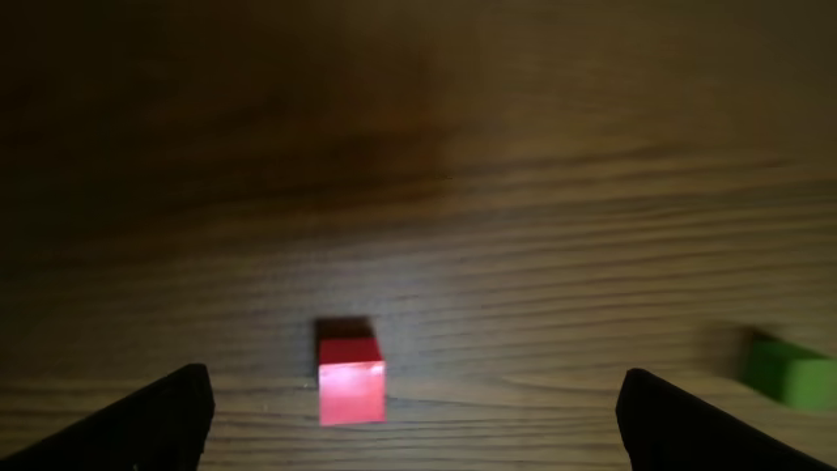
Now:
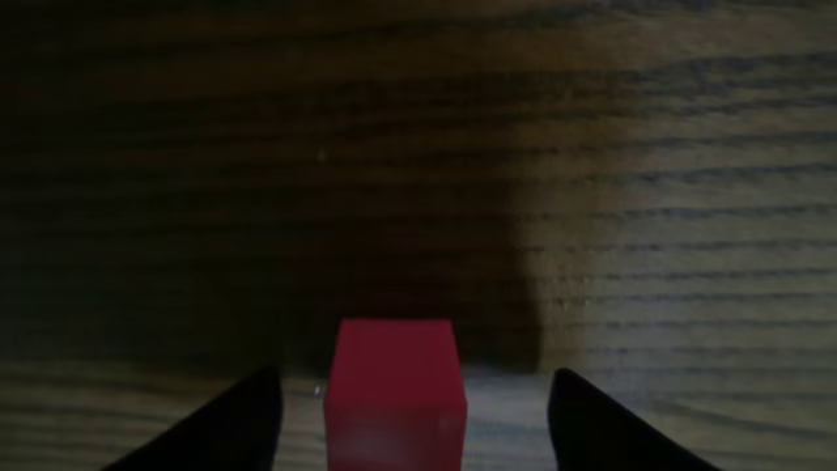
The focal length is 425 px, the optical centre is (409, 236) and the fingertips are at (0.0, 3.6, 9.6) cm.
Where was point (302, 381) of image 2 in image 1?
[298, 380]
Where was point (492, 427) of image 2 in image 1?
[404, 402]
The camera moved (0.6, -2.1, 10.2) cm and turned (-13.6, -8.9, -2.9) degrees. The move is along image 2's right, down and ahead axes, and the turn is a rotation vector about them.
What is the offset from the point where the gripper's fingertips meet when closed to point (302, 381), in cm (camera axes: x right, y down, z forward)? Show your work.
In image 1: (298, 380)
Lens distortion: small
With the camera's turn undone = (298, 380) rotated by (13.6, 8.9, 2.9) degrees = (366, 268)
Shift in y = 268 - 381 = -113 px
Pixels from centre = 268 - 236 = 32 px
Depth = (focal length * move down - pixels from centre * move ahead) / shift = (425 * (-2.1) - 32 * 10.2) / (-113) = (-892.5 - 326.4) / (-113) = -1218.9 / (-113) = 10.8 cm
Right of the camera = (x - centre x) * depth / focal length = (302 - 409) * 10.8 / 425 = -2.7 cm
Down from the camera = (y - centre y) * depth / focal length = (381 - 236) * 10.8 / 425 = 3.7 cm
From the fingertips = (right, down, depth) - fingertips = (-2.7, 3.7, 10.8) - (0.0, 3.6, 9.6) = (-2.7, 0.1, 1.2) cm
Would closing now pinch that exact spot? maybe
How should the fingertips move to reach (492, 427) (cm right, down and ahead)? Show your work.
In image 1: (404, 402)
Lens distortion: small
With the camera's turn undone = (404, 402) rotated by (13.6, 8.9, 2.9) degrees = (463, 296)
Shift in y = 296 - 427 = -131 px
Pixels from centre = 296 - 236 = 60 px
Depth = (focal length * move down - pixels from centre * move ahead) / shift = (425 * (-2.1) - 60 * 10.2) / (-131) = (-892.5 - 612) / (-131) = -1504.5 / (-131) = 11.5 cm
Right of the camera = (x - centre x) * depth / focal length = (492 - 409) * 11.5 / 425 = 2.2 cm
Down from the camera = (y - centre y) * depth / focal length = (427 - 236) * 11.5 / 425 = 5.2 cm
From the fingertips = (right, down, depth) - fingertips = (2.2, 5.2, 11.5) - (0.0, 3.6, 9.6) = (2.2, 1.6, 1.9) cm
Would closing now pinch that exact spot? no
